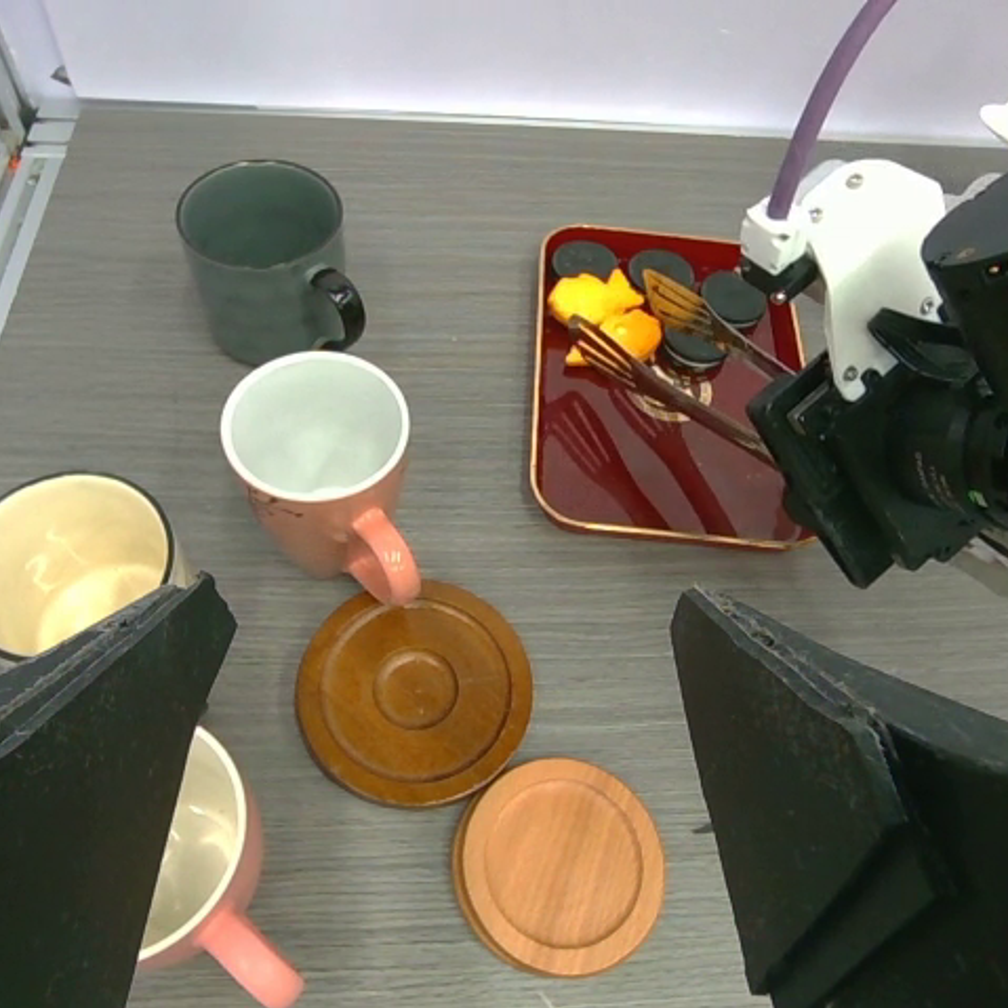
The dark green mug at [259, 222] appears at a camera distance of 19.4 inches.
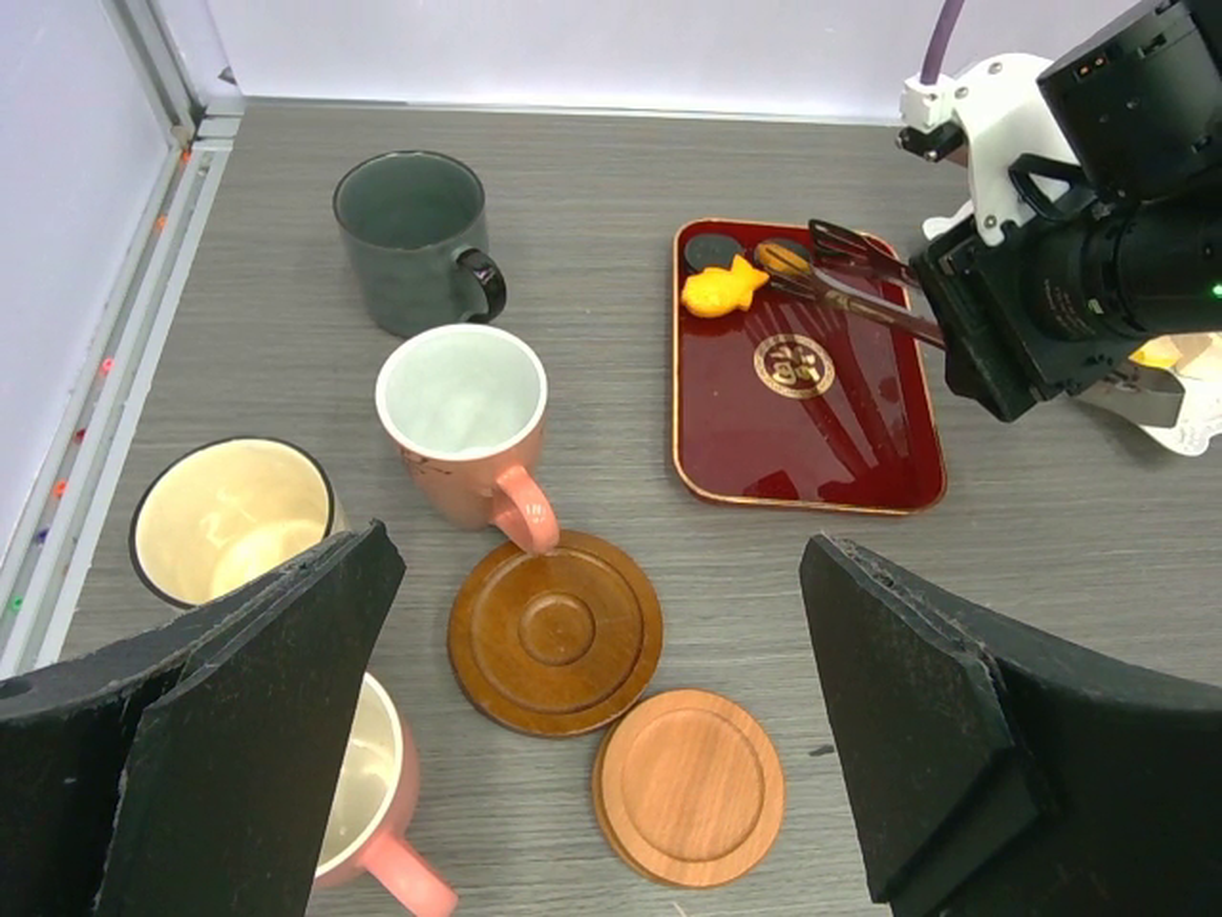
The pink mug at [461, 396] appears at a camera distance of 16.1 inches.
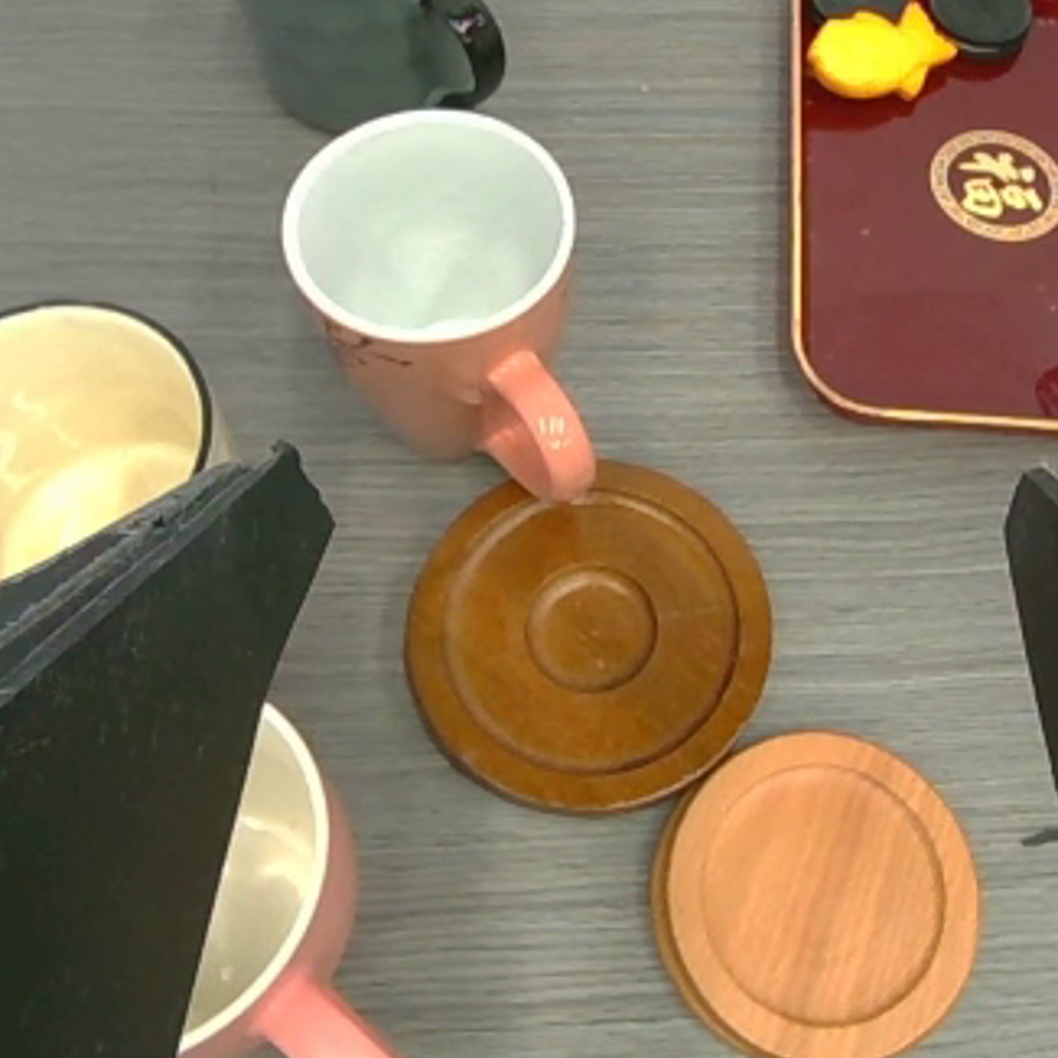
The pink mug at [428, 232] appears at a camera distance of 16.2 inches.
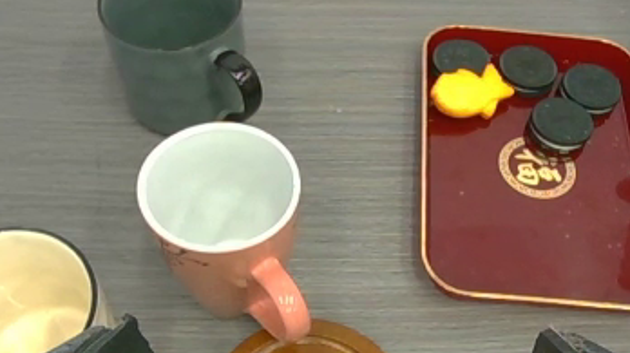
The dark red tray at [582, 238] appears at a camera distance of 18.7 inches.
